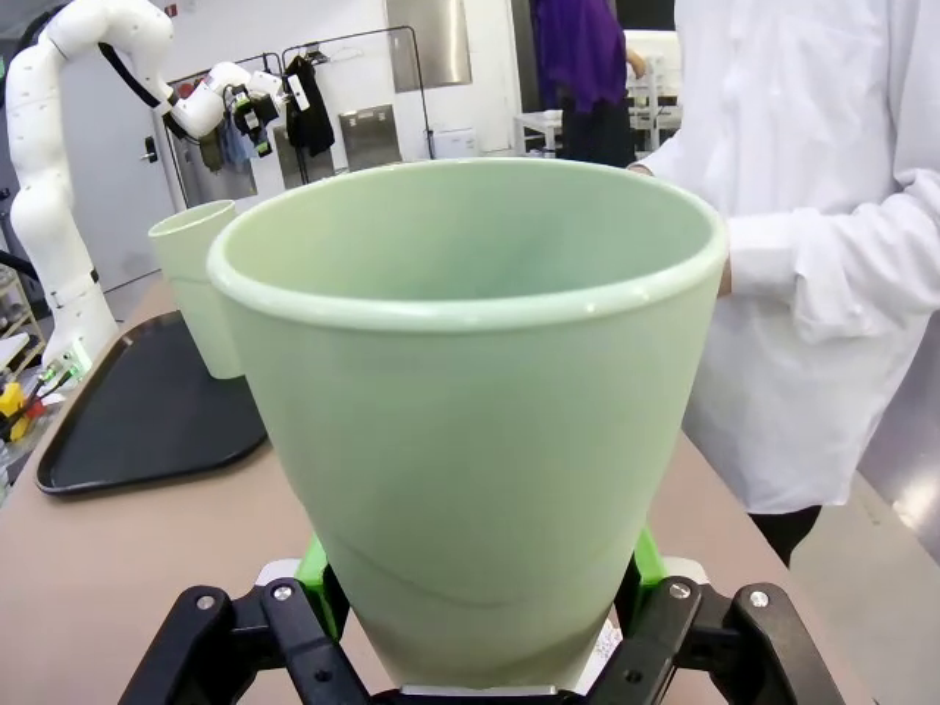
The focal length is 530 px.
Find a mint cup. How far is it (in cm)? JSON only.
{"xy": [467, 337], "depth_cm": 5.0}
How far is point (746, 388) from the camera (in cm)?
53.4
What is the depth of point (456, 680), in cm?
10.0
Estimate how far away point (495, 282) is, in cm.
11.9
